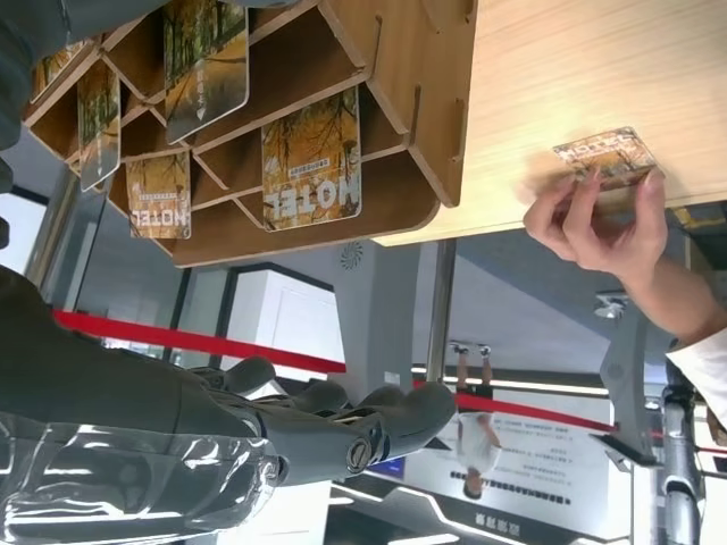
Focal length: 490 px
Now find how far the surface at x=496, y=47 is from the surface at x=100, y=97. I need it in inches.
8.0 inches

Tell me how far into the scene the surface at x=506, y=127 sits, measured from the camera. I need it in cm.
About 34.3 centimeters from the camera.

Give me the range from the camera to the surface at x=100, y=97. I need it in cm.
It's about 20.0 centimeters away.

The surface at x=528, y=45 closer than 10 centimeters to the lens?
nope

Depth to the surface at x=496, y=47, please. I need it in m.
It's about 0.272 meters away.

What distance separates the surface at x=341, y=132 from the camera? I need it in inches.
It's about 6.6 inches away.

